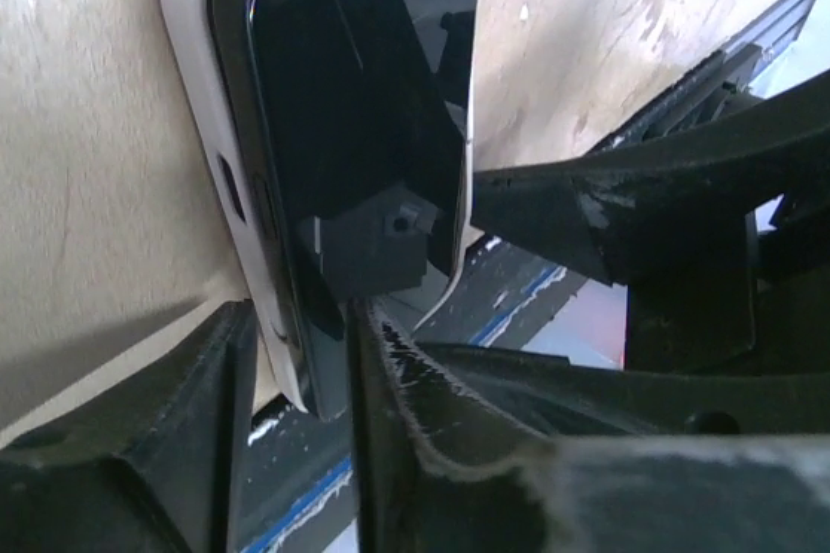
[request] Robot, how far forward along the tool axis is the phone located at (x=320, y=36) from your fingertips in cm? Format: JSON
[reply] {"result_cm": 1.8}
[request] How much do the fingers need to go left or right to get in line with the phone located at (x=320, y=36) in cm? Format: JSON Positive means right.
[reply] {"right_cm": 0.5}
